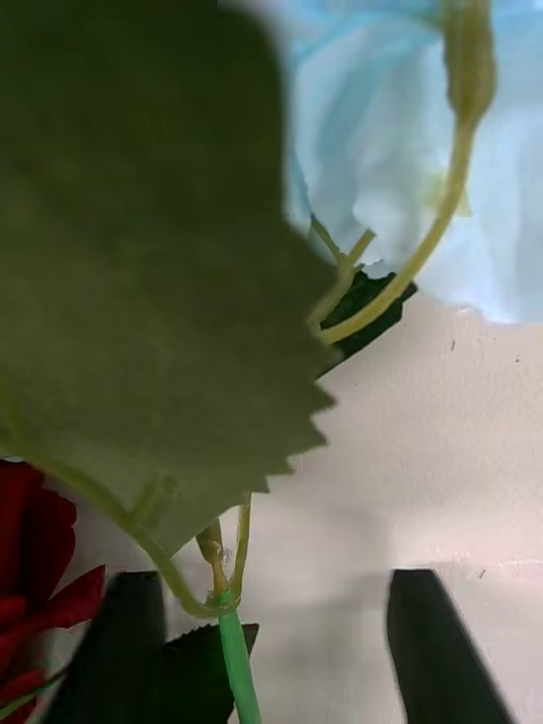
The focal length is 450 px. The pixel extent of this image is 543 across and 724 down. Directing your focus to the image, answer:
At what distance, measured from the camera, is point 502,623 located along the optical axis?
105 mm

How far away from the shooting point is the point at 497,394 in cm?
10.7

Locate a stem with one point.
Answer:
(235, 657)

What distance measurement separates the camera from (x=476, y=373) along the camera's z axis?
10.7 centimetres

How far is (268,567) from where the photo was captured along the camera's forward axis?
113 mm

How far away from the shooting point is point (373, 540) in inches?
4.30

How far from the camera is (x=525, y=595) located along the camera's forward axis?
105 mm

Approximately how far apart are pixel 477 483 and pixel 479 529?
0.011 meters

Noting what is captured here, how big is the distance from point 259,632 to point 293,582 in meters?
0.016

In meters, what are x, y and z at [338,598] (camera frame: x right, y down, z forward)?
(0.018, 0.059, 0.110)

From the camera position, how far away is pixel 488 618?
0.106m

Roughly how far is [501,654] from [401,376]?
0.070 m

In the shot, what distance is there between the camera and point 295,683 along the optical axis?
110 millimetres

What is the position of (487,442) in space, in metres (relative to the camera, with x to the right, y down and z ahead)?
(0.053, 0.019, 0.106)
